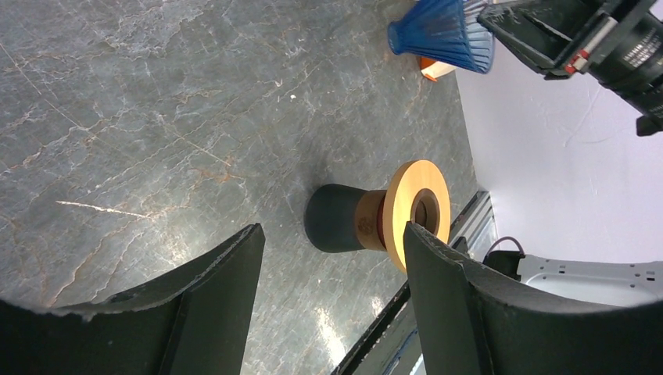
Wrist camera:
### depth from camera for point [80, 56]
Report lengths in centimetres. No need to be exact.
roughly 26 cm

### depth from camera for point [576, 262]
Report lengths in centimetres. No need to be exact.
roughly 53 cm

### depth from camera for point [120, 357]
Report lengths in centimetres. No need to be exact.
roughly 5 cm

### depth from camera for point [349, 333]
Report lengths in centimetres. No need to be exact.
roughly 48 cm

